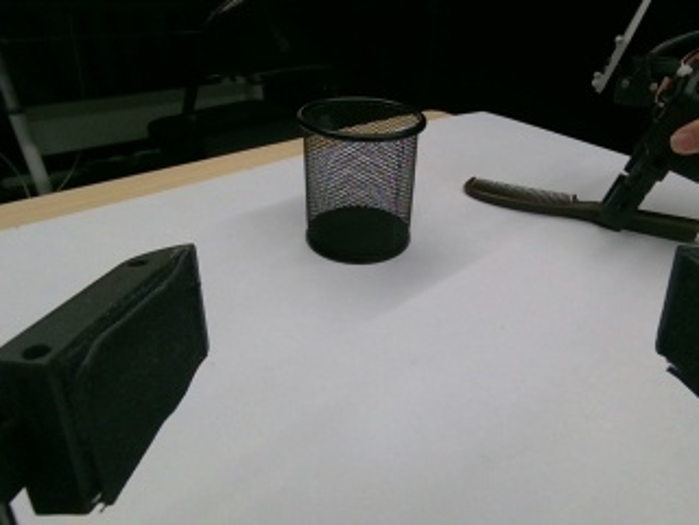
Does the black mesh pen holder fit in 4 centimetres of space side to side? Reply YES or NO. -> NO
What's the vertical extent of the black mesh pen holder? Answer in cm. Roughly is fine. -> Its top is 10 centimetres up.
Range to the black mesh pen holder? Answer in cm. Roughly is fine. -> Maybe 31 centimetres.
